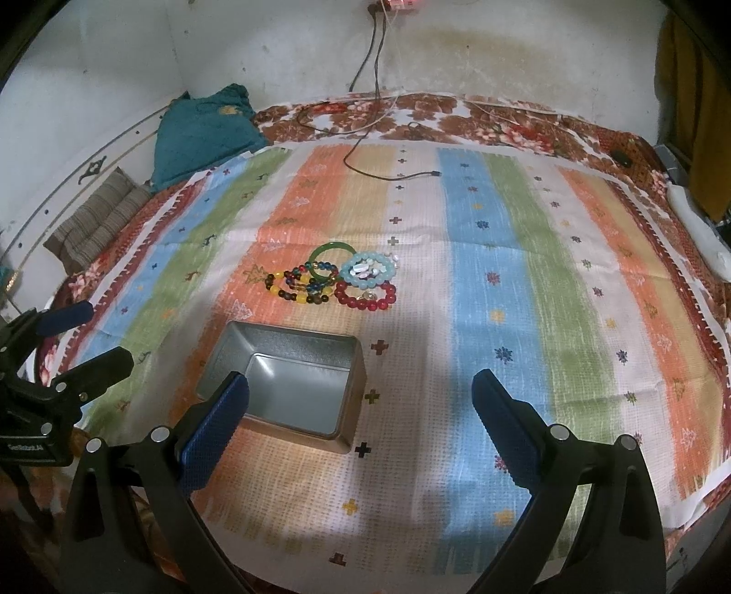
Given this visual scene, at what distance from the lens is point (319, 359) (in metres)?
0.276

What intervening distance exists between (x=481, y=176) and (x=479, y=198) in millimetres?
98

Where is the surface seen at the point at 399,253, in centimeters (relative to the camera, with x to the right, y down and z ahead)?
(4.8, -6.4, 39.1)

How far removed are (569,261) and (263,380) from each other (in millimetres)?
465

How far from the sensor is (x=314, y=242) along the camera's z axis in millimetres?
425

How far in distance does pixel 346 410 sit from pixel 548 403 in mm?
211

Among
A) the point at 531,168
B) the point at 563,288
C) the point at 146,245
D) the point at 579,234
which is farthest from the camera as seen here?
the point at 531,168

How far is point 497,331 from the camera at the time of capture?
11.80 inches

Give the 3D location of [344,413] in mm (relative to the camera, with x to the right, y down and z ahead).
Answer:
(-15, 89, 205)

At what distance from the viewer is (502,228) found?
0.408 m

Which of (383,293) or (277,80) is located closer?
(383,293)

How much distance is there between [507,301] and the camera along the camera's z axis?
0.325 m

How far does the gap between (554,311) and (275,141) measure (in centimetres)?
86.3

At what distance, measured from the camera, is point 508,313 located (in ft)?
1.028

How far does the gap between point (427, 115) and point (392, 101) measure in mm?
162

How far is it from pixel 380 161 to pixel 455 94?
529 mm

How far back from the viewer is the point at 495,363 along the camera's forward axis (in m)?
0.275

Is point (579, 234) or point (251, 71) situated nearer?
point (579, 234)

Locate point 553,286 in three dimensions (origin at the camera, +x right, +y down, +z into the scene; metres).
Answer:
(0.264, -0.018, 0.331)

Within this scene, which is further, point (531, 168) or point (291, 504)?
point (531, 168)

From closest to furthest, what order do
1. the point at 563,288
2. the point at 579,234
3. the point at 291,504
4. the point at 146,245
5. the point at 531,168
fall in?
1. the point at 291,504
2. the point at 563,288
3. the point at 579,234
4. the point at 146,245
5. the point at 531,168

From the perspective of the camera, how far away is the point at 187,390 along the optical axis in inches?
10.78

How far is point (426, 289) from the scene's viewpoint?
0.348 m
